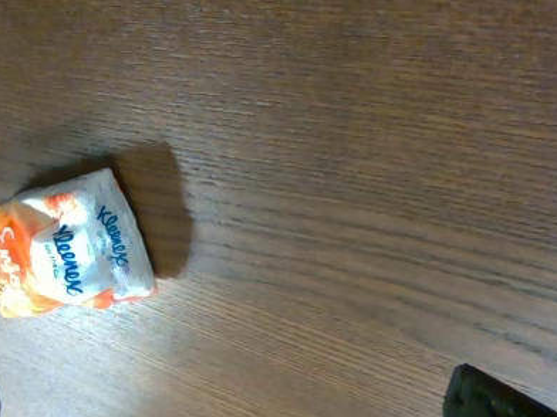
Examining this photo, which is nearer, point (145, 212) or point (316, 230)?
point (316, 230)

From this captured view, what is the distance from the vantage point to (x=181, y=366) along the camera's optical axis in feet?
0.663

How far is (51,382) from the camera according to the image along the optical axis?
24.3cm

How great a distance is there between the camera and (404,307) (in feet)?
0.515

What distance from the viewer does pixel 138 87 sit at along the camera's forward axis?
0.162 m

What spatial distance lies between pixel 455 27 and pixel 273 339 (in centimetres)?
12.1

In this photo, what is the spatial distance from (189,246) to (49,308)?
6.4 centimetres

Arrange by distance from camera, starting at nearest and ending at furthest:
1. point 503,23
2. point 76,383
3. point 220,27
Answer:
point 503,23 < point 220,27 < point 76,383

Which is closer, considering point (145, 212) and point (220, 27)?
point (220, 27)

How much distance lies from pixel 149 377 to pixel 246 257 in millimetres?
90

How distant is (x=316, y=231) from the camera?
15.8cm

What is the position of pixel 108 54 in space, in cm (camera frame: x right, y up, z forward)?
(-6.2, 5.6, 16.2)

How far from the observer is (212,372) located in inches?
7.73

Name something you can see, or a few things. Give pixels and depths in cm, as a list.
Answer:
- packet (60, 243): 15.9 cm

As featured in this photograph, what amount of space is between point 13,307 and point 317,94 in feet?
0.501

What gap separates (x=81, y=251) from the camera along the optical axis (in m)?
0.159

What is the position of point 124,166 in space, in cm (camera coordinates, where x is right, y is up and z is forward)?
(-6.1, 1.7, 17.6)

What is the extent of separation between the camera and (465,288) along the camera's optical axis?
0.148m
